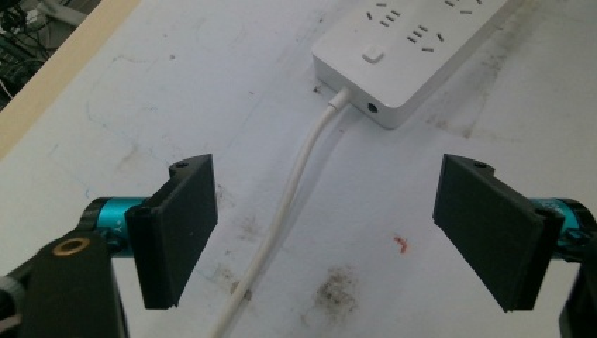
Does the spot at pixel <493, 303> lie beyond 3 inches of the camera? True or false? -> True.
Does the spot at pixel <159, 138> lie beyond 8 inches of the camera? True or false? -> True.
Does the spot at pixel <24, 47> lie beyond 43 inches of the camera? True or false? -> True.
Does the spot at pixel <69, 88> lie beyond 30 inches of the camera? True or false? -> False.
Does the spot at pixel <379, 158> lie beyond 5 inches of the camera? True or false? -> True.
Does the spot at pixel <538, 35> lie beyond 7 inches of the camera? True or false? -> True.
